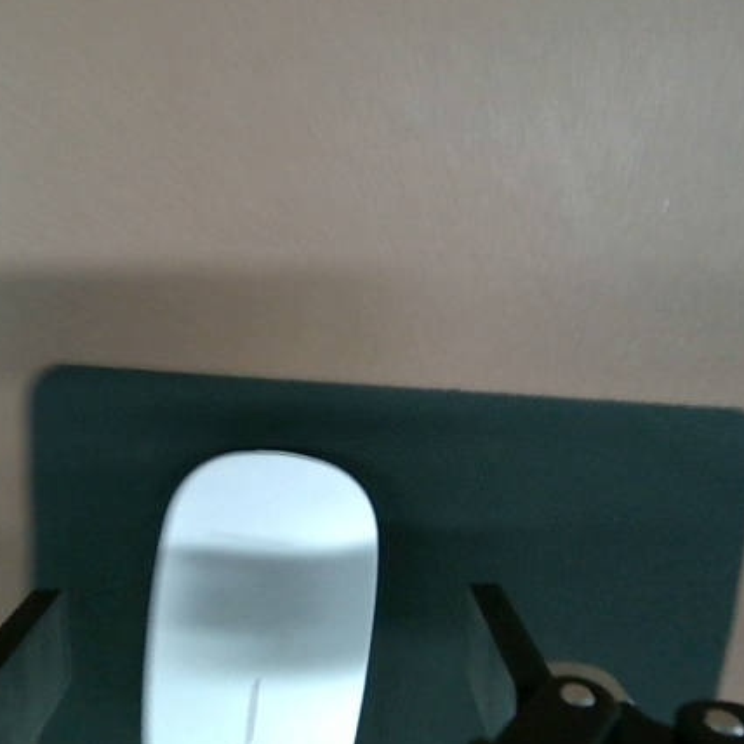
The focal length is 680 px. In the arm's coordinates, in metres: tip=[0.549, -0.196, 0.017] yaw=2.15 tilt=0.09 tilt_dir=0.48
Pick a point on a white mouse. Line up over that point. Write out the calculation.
White mouse: at (263, 602)
Where the gripper would land: (274, 570)
Error right in the picture ≈ -0.003 m
Error up in the picture ≈ -0.009 m
Picture right, in the arm's axes = (cos(yaw), sin(yaw)) = (cos(2.15), sin(2.15)) = (-0.547, 0.837)
Picture up, in the arm's axes = (-sin(yaw), cos(yaw)) = (-0.837, -0.547)
Move = error right · picture right + error up · picture up = -0.003 · (-0.547, 0.837) + (-0.009) · (-0.837, -0.547) = (0.009, 0.002) m
New position = tip + move = (0.549, -0.196) + (0.009, 0.002) = (0.558, -0.194) m
Distance to move = √(0.009² + 0.002²) = 0.009 m
Lined up before the move (within 0.02 m)? 0.009 < 0.02, so yes
